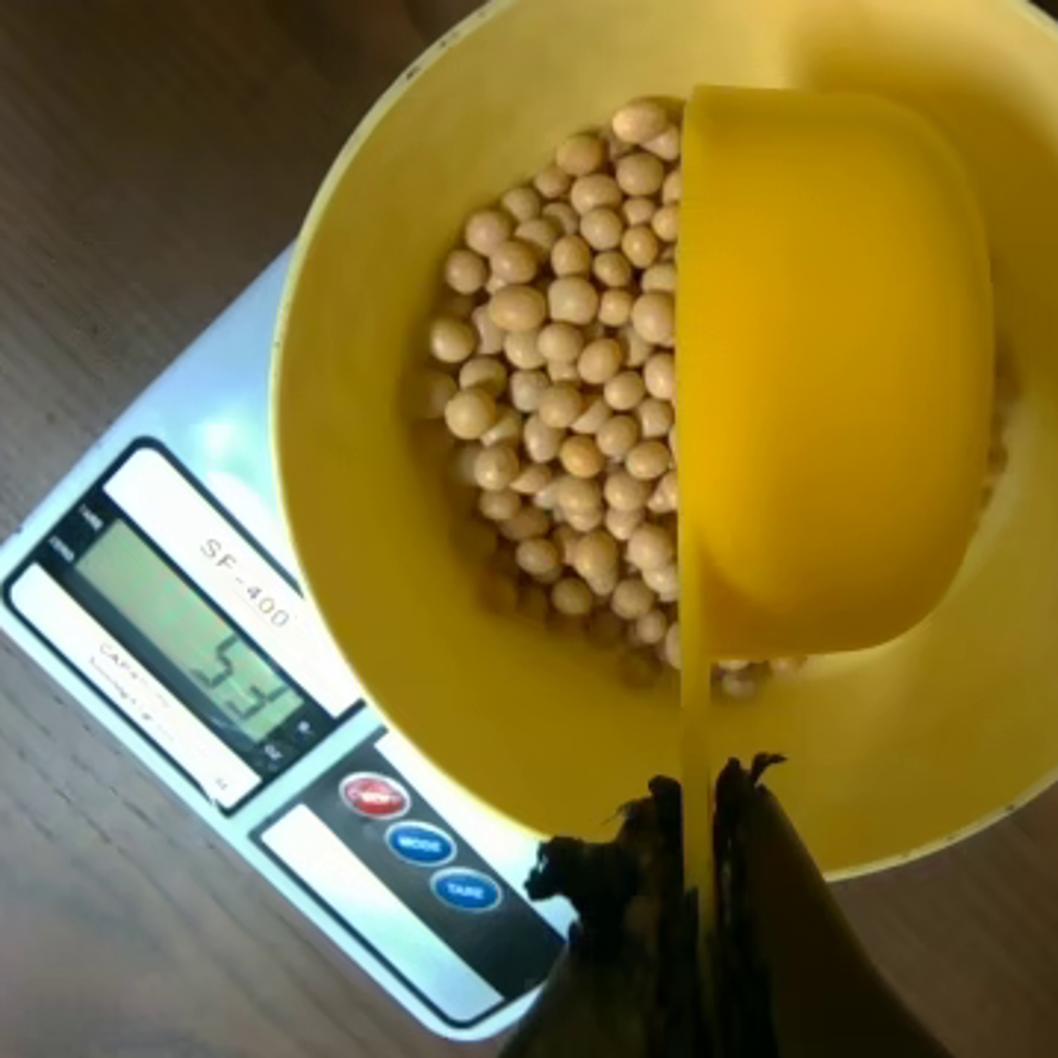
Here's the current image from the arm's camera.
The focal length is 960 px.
Could you work out the distance between the bright yellow scoop @ <832, 263> and the scale @ <142, 593>? Answer in a sentence.

Taking depth into account, the bright yellow scoop @ <832, 263> and the scale @ <142, 593> are 6.5in apart.

Quick one: the scale @ <142, 593> or the bright yellow scoop @ <832, 263>, which is farther out from the camera? Answer in a sentence.

When the bright yellow scoop @ <832, 263> and the scale @ <142, 593> are compared by camera distance, the farther is the scale.

How big is the bright yellow scoop @ <832, 263> along its longest side? Answer in a sentence.

Lengthwise, the bright yellow scoop @ <832, 263> comes in at around 2.2in.

How far away does the bowl @ <923, 726> sit from the point where this was shot? Answer in a sentence.

From where the picture was taken, the bowl @ <923, 726> is about 5.7in away.

